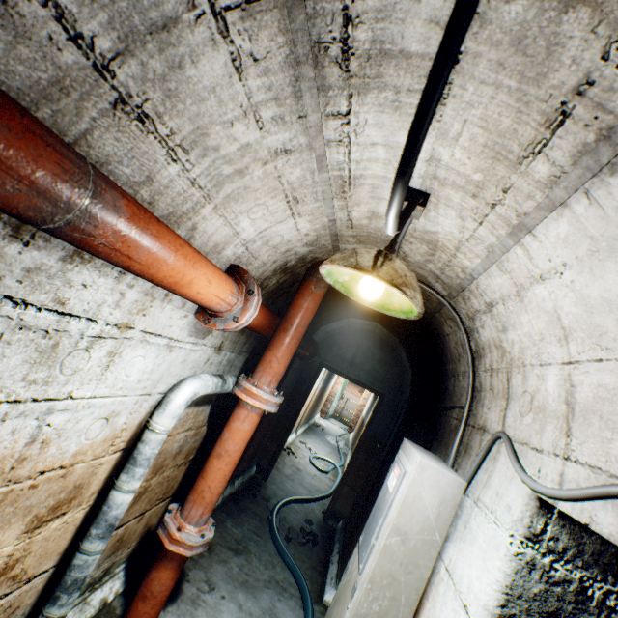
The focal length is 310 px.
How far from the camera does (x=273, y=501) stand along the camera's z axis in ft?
15.4

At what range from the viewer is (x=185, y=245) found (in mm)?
1185

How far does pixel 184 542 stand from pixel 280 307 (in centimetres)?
184

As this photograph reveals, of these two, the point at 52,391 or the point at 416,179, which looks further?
the point at 416,179

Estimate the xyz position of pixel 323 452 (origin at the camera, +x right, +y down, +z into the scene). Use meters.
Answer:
(0.39, 4.00, 8.62)

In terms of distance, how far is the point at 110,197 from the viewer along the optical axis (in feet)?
2.68

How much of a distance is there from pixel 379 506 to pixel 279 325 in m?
1.33

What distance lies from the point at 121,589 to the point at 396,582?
2.10 m

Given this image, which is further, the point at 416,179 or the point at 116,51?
the point at 416,179

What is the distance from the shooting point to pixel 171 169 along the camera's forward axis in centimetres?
109

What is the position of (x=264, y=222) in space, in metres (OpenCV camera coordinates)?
(-0.24, -0.47, 1.67)

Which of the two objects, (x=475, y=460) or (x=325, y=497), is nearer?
(x=475, y=460)

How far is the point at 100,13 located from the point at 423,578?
233 centimetres

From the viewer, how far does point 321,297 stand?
2.42 meters

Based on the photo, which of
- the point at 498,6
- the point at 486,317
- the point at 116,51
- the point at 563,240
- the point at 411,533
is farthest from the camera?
the point at 486,317

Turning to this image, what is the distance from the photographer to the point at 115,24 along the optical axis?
719mm

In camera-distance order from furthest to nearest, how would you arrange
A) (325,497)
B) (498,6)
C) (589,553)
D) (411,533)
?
(325,497)
(411,533)
(589,553)
(498,6)

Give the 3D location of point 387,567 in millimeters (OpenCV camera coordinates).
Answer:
(384, 1259, 1506)

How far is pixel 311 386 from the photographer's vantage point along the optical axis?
5.41m

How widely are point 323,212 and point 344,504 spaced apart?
4.88 meters

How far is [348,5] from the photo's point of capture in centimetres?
79

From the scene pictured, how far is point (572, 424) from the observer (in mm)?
1033

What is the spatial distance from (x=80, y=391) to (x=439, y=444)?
7.45 ft
